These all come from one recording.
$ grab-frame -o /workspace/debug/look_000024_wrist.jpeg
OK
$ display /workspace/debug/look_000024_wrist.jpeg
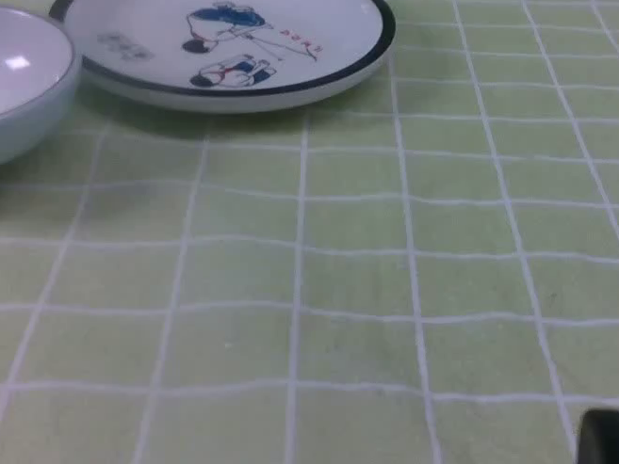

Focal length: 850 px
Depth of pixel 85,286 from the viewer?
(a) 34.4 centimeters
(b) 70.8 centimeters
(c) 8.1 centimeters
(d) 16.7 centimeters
a
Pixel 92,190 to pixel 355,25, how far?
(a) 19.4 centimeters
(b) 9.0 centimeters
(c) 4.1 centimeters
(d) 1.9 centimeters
a
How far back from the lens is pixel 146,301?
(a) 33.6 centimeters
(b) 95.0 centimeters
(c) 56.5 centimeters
a
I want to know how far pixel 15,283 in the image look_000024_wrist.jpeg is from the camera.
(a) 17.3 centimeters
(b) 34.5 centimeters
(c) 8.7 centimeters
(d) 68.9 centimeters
b
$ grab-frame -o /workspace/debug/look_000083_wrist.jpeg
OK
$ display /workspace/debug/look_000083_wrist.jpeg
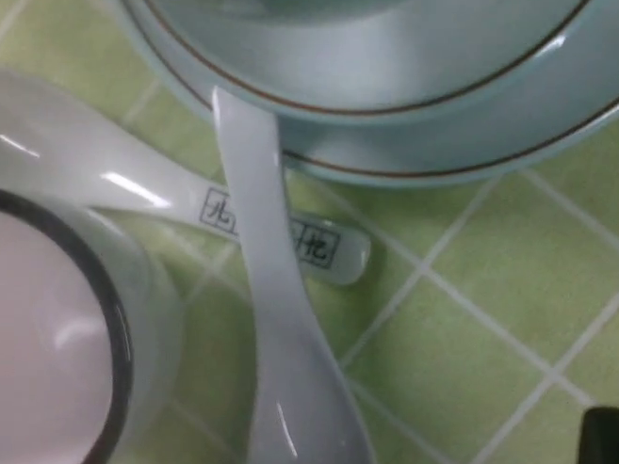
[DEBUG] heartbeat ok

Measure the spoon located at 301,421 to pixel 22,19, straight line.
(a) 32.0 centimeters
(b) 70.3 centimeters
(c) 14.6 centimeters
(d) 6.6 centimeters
c
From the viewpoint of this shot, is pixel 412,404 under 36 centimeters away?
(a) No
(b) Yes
b
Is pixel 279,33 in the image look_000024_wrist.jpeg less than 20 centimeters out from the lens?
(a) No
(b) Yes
a
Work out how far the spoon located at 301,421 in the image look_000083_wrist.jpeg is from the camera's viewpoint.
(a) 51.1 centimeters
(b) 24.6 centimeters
b
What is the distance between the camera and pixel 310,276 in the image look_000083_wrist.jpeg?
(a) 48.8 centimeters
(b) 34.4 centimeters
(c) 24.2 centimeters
c
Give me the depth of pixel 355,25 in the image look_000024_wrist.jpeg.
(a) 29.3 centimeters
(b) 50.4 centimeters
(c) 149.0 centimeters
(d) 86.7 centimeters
b
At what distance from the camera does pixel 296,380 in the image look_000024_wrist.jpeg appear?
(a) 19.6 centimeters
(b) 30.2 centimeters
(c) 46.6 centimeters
b
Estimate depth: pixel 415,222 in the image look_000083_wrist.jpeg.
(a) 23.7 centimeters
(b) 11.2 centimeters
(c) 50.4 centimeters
a
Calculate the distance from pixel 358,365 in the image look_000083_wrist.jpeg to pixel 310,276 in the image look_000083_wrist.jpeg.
2.9 centimeters
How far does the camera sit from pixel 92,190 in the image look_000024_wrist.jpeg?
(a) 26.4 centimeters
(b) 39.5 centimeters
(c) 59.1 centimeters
b
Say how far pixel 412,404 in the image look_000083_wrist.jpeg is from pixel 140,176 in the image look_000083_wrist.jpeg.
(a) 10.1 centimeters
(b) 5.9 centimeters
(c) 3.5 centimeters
a
